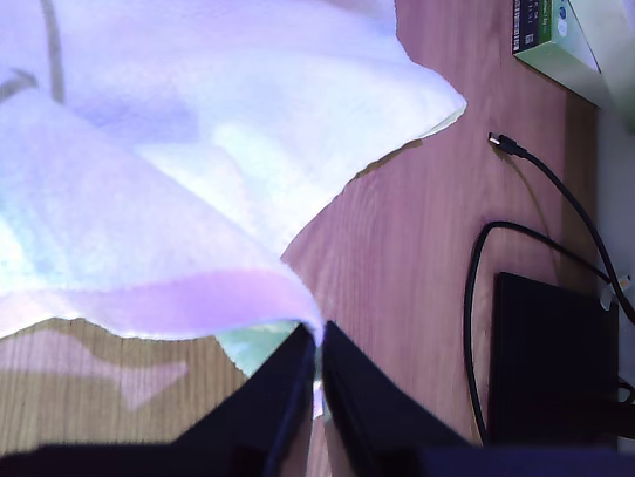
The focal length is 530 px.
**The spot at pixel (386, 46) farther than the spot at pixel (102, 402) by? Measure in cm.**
By about 7.6 cm.

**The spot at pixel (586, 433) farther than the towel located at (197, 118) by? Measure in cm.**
By about 20.6 cm.

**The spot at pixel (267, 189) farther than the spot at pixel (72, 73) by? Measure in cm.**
By about 4.0 cm.

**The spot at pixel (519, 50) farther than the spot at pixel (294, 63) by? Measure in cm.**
By about 15.9 cm.

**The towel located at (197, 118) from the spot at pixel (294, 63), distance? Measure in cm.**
Looks like 5.3 cm.

